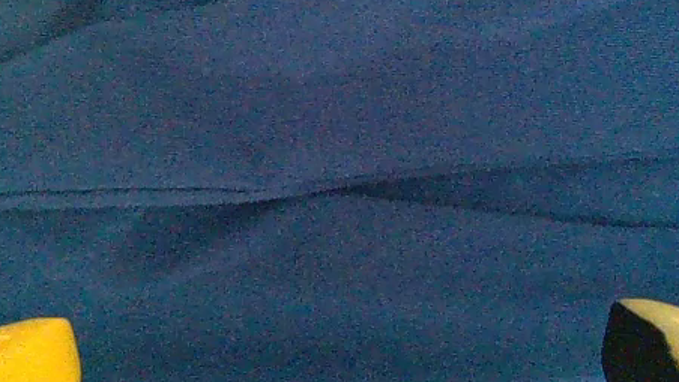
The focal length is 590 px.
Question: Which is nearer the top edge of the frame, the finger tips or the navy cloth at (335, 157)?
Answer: The navy cloth at (335, 157) is nearer the top of the frame than the finger tips.

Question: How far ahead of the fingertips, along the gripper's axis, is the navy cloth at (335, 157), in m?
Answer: It's 0.059 m.

